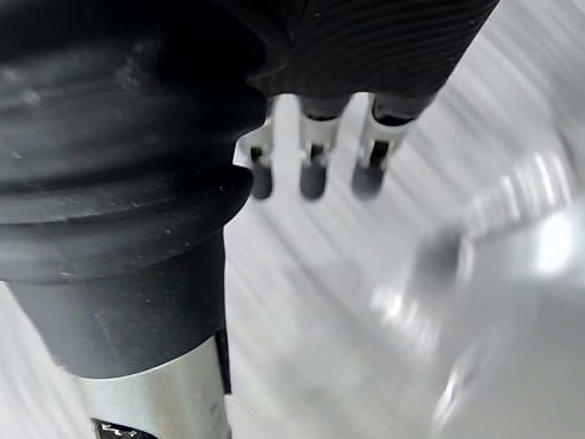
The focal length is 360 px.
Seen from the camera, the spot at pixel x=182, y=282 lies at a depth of 7.2 centimetres.
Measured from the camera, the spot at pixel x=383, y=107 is 13.6 centimetres away.
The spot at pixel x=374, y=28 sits 8.3 centimetres from the camera.
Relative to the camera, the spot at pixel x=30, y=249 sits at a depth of 5.6 centimetres.
